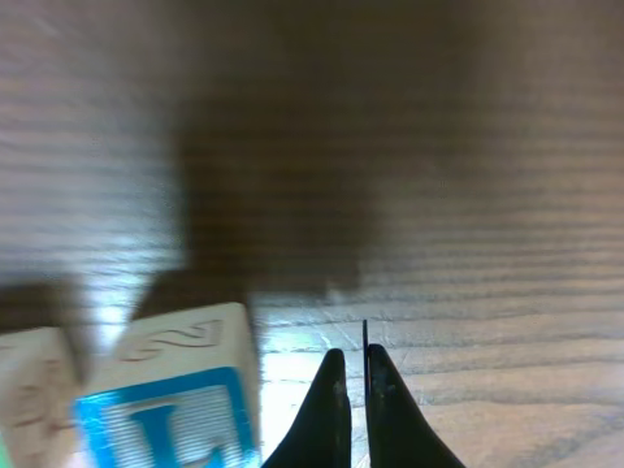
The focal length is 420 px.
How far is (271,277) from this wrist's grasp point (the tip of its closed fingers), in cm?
3.3

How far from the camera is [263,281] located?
11.0 cm

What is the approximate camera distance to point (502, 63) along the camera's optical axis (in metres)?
0.104

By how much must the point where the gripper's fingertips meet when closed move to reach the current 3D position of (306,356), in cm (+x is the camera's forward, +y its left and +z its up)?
(2.2, 0.9, 0.1)

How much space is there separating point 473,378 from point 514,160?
0.066 m

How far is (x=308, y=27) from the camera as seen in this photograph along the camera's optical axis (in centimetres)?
9.7

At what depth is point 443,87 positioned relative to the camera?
0.340ft

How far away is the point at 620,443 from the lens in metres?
0.140

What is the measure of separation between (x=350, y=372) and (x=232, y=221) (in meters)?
0.047

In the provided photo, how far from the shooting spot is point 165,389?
82 mm

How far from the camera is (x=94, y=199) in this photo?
0.101 meters

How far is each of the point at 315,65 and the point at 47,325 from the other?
0.090m

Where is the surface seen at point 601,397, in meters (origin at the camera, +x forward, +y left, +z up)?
(0.134, -0.097, -0.055)

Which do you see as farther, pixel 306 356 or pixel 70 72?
pixel 306 356

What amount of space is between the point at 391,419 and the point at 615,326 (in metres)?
0.107

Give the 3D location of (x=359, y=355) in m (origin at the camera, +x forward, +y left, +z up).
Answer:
(0.119, -0.014, -0.034)

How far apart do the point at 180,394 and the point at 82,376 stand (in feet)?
0.143

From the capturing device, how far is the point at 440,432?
0.423 feet

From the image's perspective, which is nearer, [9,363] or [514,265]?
[9,363]

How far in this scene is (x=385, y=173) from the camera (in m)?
0.107

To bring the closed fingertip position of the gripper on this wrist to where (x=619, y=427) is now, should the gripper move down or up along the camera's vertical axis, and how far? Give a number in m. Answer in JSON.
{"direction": "down", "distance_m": 0.033}

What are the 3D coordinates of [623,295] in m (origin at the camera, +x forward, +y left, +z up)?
(0.125, -0.099, -0.020)

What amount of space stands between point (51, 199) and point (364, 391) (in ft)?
0.267

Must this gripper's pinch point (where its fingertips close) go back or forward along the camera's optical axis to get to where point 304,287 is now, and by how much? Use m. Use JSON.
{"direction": "forward", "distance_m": 0.017}
